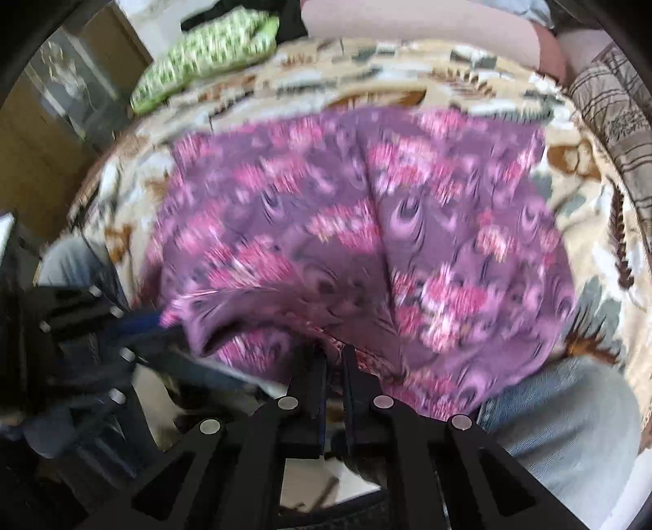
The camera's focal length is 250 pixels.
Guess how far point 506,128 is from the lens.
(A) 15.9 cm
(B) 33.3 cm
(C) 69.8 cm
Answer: A
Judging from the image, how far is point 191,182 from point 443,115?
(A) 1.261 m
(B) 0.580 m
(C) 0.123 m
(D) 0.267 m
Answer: D
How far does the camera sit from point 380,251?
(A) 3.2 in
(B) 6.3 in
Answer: B
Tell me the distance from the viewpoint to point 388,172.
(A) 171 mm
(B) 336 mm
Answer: A
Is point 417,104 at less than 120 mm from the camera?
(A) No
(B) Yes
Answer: A
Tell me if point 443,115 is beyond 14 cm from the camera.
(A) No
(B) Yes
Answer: B
